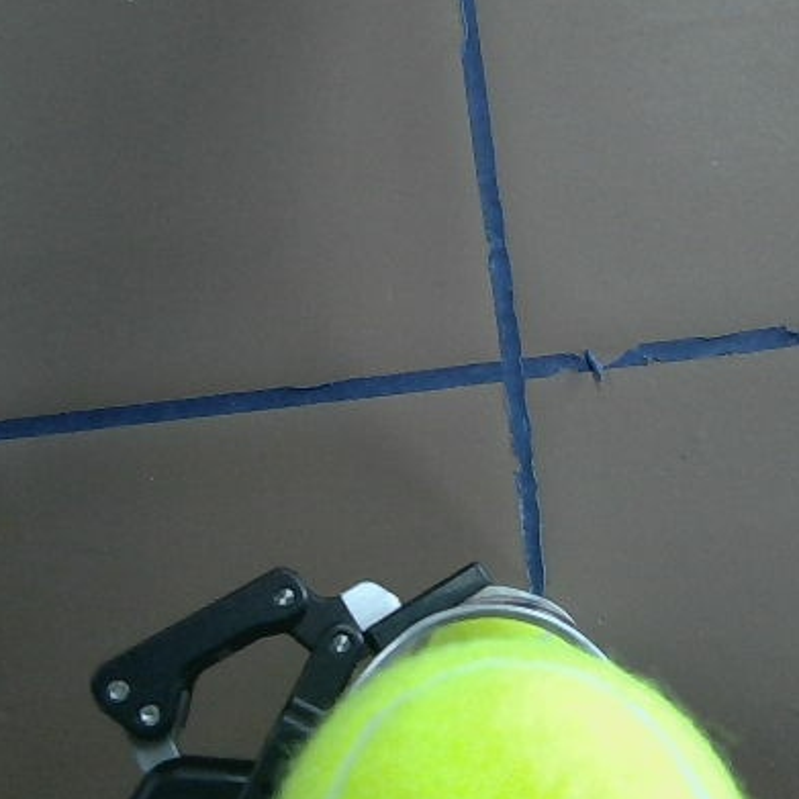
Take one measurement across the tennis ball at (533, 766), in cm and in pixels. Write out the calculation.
Actual size ~ 7.2 cm
Edges: (293, 766), (724, 766)
Size in the image = 724 - 293 = 431 px
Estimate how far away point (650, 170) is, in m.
0.445
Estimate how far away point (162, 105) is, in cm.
47.6
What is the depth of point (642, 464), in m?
0.433
